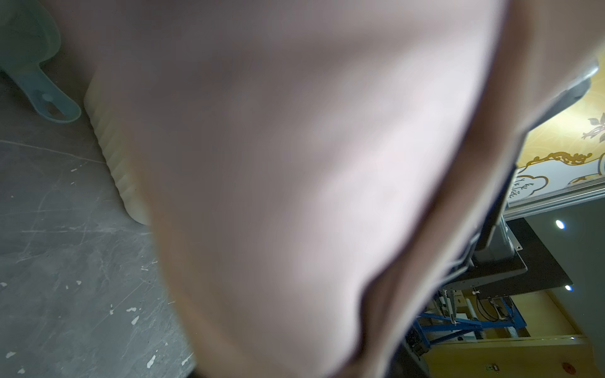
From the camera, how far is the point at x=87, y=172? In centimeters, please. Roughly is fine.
Approx. 28cm
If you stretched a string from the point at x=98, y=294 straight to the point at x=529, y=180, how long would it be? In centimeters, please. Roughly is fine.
Approx. 101cm
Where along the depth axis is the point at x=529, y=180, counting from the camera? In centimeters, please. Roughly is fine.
Approx. 63cm
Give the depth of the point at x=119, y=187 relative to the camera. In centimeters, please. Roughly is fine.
Approx. 29cm
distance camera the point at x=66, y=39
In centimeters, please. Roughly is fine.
Approx. 31cm
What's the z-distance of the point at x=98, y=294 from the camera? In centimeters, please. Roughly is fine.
Approx. 25cm
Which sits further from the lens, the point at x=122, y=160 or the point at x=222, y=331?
The point at x=122, y=160
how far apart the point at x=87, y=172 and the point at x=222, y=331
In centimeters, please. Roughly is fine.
Approx. 33cm
